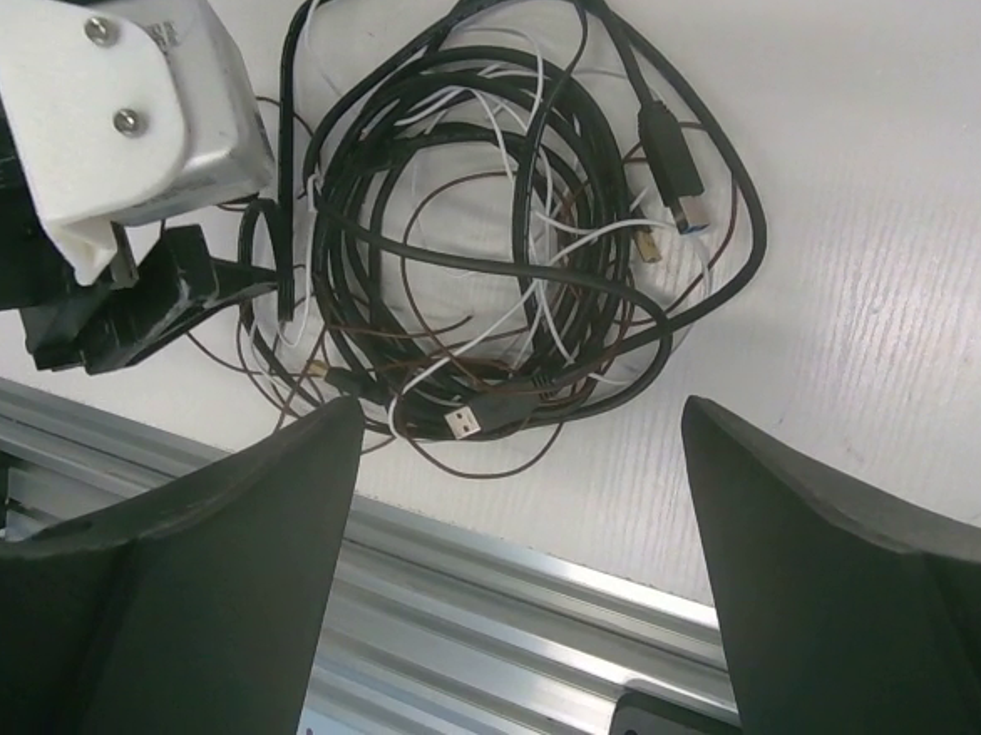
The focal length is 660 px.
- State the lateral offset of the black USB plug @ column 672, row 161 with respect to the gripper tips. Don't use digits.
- Right by six centimetres
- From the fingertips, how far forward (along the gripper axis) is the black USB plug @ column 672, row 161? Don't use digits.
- Thirteen centimetres
